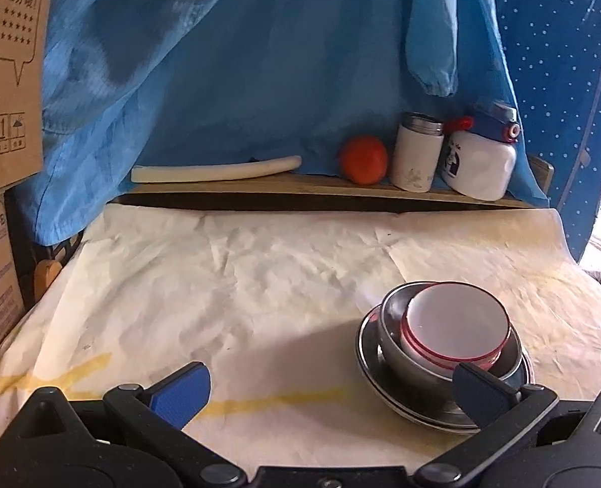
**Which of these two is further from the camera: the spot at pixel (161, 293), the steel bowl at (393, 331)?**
The spot at pixel (161, 293) is further away.

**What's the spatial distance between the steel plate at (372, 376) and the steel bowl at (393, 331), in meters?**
The distance is about 0.040 meters.

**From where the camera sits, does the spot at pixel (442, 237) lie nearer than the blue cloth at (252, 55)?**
nope

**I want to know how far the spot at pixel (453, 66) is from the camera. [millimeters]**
Estimated at 418 millimeters.

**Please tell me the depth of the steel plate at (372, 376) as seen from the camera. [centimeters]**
27.1 centimeters, roughly.

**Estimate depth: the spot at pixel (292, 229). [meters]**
0.531 meters or so.

